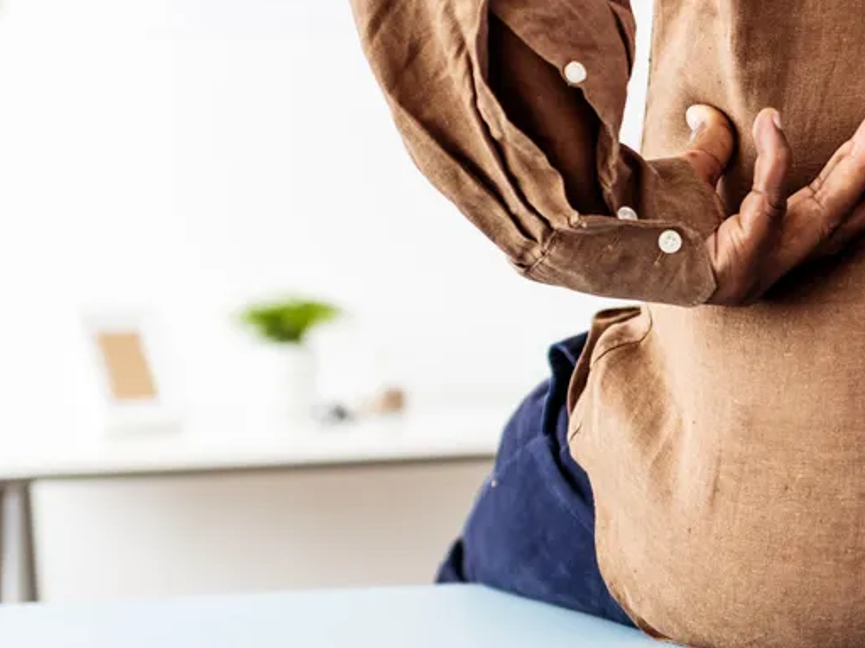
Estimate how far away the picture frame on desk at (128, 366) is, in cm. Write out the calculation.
Edges: (121, 312), (147, 435)
Real span ≈ 20.2 cm
Span in the image = √((147 - 121)² + (435 - 312)²) = 126 px
Focal length ≈ 1720 px
Depth = focal length · real span / span in the image = 1720 · 20.2 / 126 = 275.7 cm
